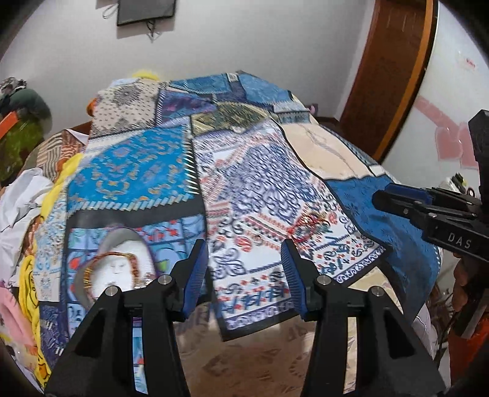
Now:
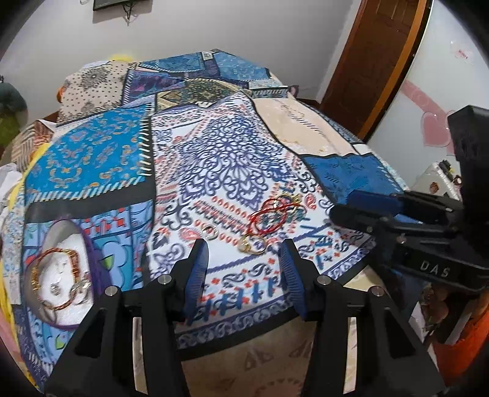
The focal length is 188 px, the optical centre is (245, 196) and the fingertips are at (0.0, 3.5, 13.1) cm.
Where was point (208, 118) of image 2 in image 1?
[246, 145]
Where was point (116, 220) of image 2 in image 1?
[169, 230]
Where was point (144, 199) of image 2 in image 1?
[194, 213]
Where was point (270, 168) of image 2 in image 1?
[301, 191]
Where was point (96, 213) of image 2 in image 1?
[147, 223]
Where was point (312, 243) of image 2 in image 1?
[334, 250]
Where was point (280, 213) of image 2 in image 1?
[310, 227]
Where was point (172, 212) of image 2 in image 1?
[227, 224]
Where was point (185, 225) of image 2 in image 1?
[238, 234]
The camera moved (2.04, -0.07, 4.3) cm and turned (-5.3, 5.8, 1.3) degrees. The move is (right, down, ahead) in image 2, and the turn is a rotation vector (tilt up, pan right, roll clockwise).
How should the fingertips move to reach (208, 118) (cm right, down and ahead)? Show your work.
Same point in image 1: (246, 145)
Lens distortion: too large to triangulate
Estimated depth ≈ 23.1 cm
Right of the camera ≈ -4.9 cm
Down from the camera ≈ -10.4 cm
Offset = (right, down, depth) - fingertips = (-4.9, -10.4, 23.1) - (0.0, 3.5, 13.1) = (-4.9, -13.9, 10.0) cm
Between the fingers? no
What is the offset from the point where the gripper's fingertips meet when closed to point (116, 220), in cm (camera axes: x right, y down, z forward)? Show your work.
Same point in image 1: (169, 230)
Lens distortion: too large to triangulate
Estimated depth ≈ 15.6 cm
Right of the camera ≈ -13.0 cm
Down from the camera ≈ 2.4 cm
Offset = (right, down, depth) - fingertips = (-13.0, 2.4, 15.6) - (0.0, 3.5, 13.1) = (-13.0, -1.1, 2.5) cm
Between the fingers? no
